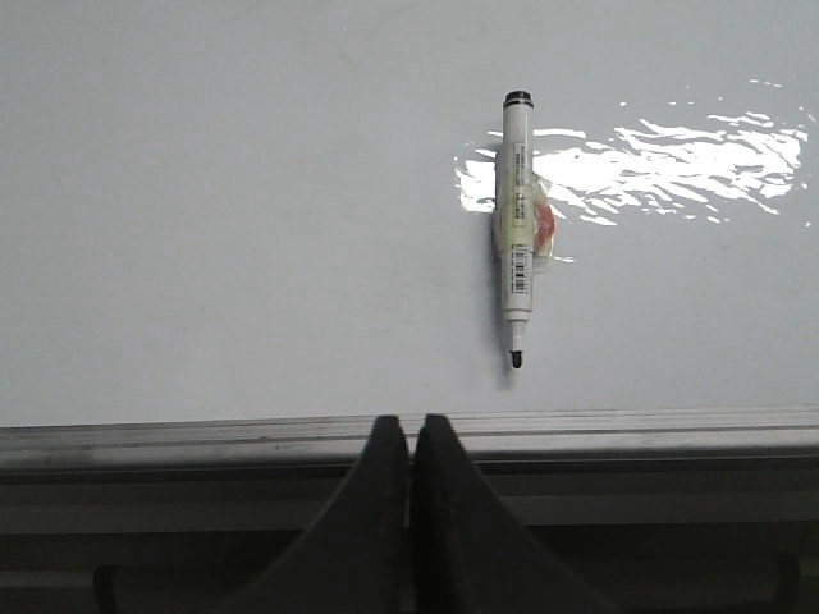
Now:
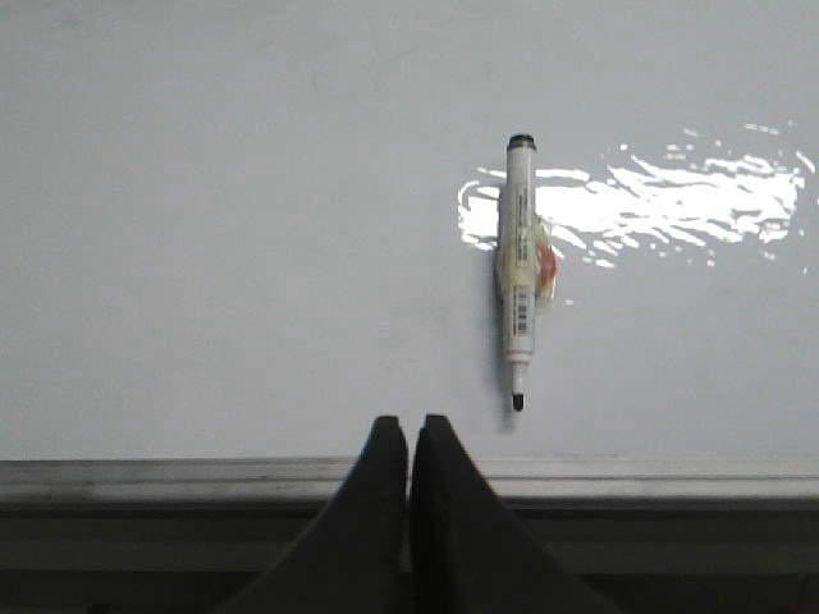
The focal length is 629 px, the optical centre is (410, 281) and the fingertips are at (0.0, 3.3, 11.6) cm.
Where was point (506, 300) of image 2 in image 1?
[504, 259]
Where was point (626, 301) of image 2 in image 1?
[626, 258]
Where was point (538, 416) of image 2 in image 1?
[537, 371]
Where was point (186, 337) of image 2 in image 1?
[179, 302]
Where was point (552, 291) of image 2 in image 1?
[550, 249]
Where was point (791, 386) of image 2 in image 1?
[792, 339]
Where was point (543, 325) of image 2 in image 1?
[541, 283]
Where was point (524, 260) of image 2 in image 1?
[521, 219]
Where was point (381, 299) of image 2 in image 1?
[377, 262]
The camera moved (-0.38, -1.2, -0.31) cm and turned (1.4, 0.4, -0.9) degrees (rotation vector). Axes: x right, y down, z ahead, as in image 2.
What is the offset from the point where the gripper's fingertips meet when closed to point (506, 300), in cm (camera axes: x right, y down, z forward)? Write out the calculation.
Same point in image 1: (504, 259)
Lens distortion: small
Without the rotation = (504, 259) rotated by (-1.4, -0.4, 0.9) degrees = (500, 276)
Disparity in y = 276 - 300 = -24 px
Pixels from centre = 276 - 281 = -5 px
Depth = (focal length · move down - pixels from centre · move ahead) / disparity = (629 · (-1.2) - (-5) · (-0.31)) / (-24) = (-754.8 - 1.55) / (-24) = -756.35 / (-24) = 31.5 cm
Right of the camera = (x - centre x) · depth / focal length = (506 - 410) · 31.5 / 629 = 4.8 cm
Down from the camera = (y - centre y) · depth / focal length = (300 - 281) · 31.5 / 629 = 1.0 cm
Offset = (right, down, depth) - fingertips = (4.8, 1.0, 31.5) - (0.0, 3.3, 11.6) = (4.8, -2.3, 19.9) cm
Would closing now pinch that exact spot? no
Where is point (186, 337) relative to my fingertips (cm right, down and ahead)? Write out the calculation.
Same point in image 1: (179, 302)
Lens distortion: small
Without the rotation = (179, 302) rotated by (-1.4, -0.4, 0.9) degrees = (173, 314)
Disparity in y = 314 - 337 = -23 px
Pixels from centre = 314 - 281 = 33 px
Depth = (focal length · move down - pixels from centre · move ahead) / disparity = (629 · (-1.2) - 33 · (-0.31)) / (-23) = (-754.8 - (-10.23)) / (-23) = -744.57 / (-23) = 32.4 cm
Right of the camera = (x - centre x) · depth / focal length = (186 - 410) · 32.4 / 629 = -11.5 cm
Down from the camera = (y - centre y) · depth / focal length = (337 - 281) · 32.4 / 629 = 2.9 cm
Offset = (right, down, depth) - fingertips = (-11.5, 2.9, 32.4) - (0.0, 3.3, 11.6) = (-11.5, -0.4, 20.8) cm
Would closing now pinch that exact spot? no
